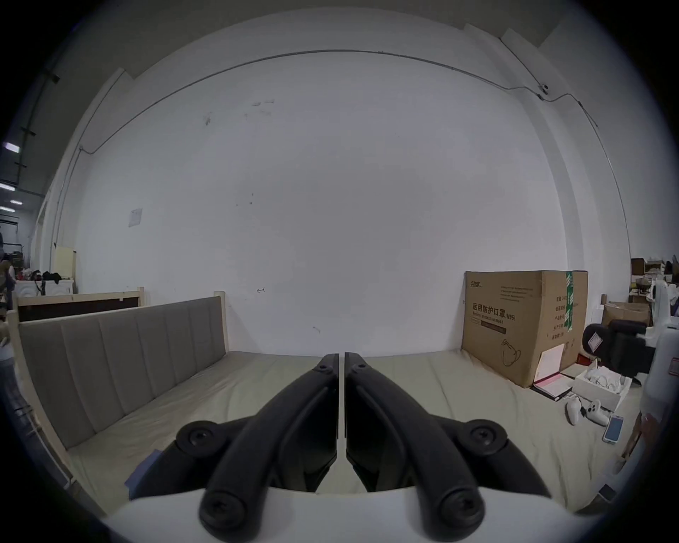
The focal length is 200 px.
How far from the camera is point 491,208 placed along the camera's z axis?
1.12 metres

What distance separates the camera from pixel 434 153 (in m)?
1.14

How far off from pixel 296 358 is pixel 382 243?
82.1 centimetres

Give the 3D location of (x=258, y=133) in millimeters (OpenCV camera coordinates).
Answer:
(-586, -1004, 1156)

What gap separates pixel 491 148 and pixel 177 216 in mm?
2494

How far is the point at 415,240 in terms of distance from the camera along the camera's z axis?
44.43 inches

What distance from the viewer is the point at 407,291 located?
3.682 ft

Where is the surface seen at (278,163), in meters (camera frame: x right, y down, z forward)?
(-0.400, -0.705, 1.146)

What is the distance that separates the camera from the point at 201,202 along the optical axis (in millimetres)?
1145

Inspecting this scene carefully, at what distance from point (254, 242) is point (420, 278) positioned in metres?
1.01

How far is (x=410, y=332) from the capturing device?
1.11 meters

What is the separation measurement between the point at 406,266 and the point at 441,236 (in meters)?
0.30

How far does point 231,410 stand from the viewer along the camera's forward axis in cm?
52.4

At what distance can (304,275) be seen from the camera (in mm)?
1128

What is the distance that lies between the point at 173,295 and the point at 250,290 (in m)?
0.68

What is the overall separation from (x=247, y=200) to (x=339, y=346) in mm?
1062

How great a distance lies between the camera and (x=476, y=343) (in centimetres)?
95.0

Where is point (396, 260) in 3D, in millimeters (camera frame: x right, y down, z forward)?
(327, -70, 1127)
